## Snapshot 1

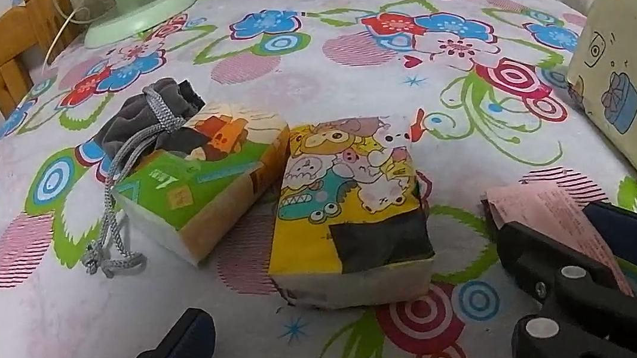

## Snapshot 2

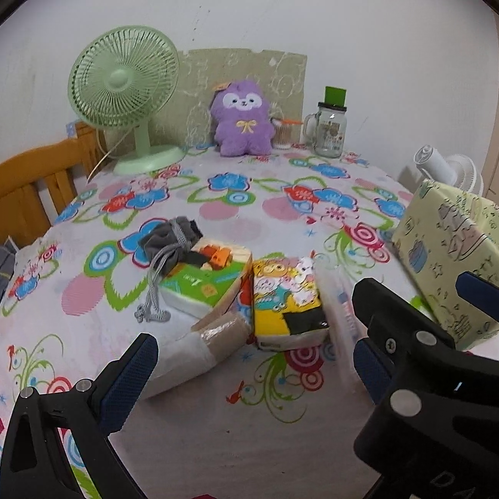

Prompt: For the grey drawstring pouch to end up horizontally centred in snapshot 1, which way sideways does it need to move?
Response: right

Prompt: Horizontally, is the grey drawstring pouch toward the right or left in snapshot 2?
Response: left

